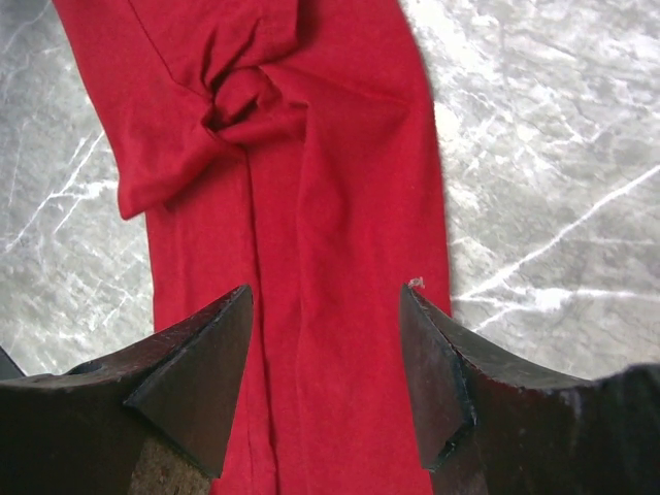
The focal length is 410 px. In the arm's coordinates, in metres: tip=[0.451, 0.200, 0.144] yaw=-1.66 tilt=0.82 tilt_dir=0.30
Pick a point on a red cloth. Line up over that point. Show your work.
Red cloth: pixel (269, 123)
Where the gripper would land: (405, 249)
Gap right in the picture ≈ -0.097 m
Gap up in the picture ≈ 0.086 m
Picture right, in the arm's axes = (cos(yaw), sin(yaw)) = (cos(-1.66), sin(-1.66)) = (-0.089, -0.996)
Picture up, in the arm's axes = (-sin(yaw), cos(yaw)) = (0.996, -0.089)
Move = gap right * picture right + gap up * picture up = -0.097 * (-0.089, -0.996) + 0.086 * (0.996, -0.089) = (0.094, 0.089) m
Goal = tip + move = (0.451, 0.200) + (0.094, 0.089) = (0.545, 0.289) m
Length of the move = sqrt(0.094^2 + 0.089^2) = 0.129 m
Lined up already (within 0.02 m)? 0.129 >= 0.02, so no
